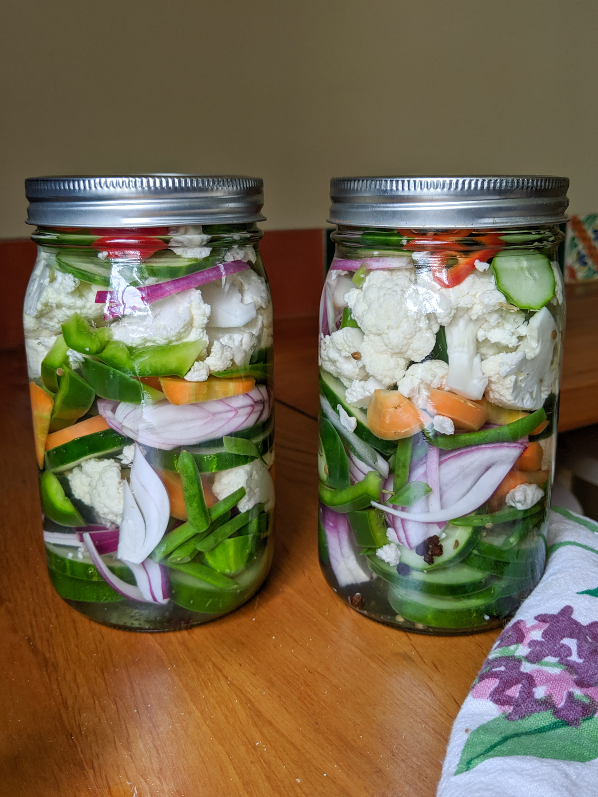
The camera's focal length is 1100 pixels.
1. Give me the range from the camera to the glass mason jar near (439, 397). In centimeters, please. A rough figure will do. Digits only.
41
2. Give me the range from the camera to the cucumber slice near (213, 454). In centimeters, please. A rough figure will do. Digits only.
43
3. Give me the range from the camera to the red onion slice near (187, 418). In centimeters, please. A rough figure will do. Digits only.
42
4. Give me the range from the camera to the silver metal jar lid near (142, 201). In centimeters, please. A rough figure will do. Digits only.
39
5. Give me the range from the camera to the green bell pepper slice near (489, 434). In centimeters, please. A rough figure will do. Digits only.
42
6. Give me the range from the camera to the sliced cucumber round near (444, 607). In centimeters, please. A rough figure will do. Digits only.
43
